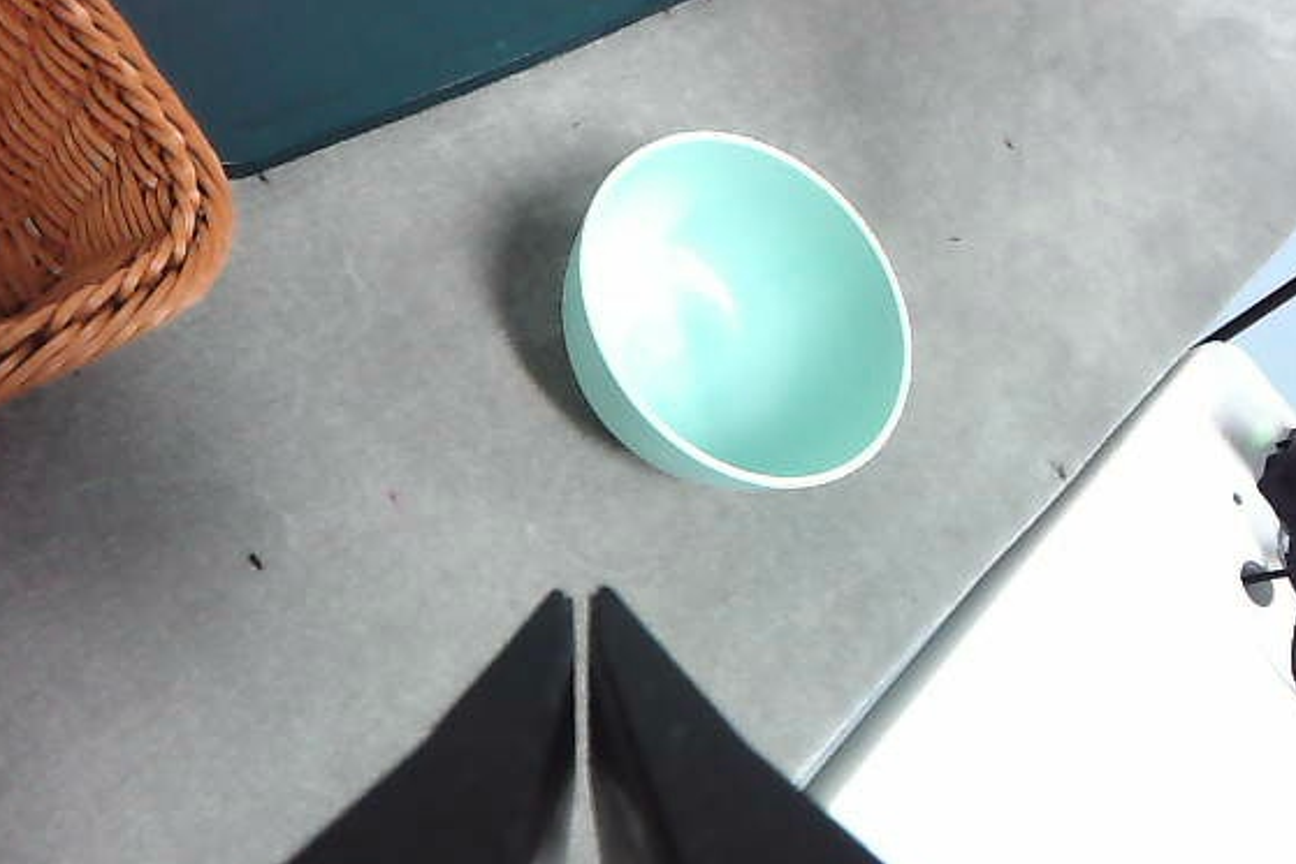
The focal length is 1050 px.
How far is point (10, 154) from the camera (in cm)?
28.8
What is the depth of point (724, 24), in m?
0.451
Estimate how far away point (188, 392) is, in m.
0.303
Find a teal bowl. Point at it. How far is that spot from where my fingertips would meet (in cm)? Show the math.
Where the fingertips would meet: pixel (591, 620), depth: about 12.3 cm
Teal bowl: pixel (738, 306), depth: about 39.5 cm
Ahead = object depth - fingertip depth = 39.5 - 12.3 = 27.2 cm
Right of the fingertips: about 5.7 cm
Down from the fingertips: about -5.2 cm
Total distance = sqrt(ahead^2 + right^2 + down^2) = sqrt(27.2^2 + 5.7^2 + (-5.2)^2) = 28.3 cm
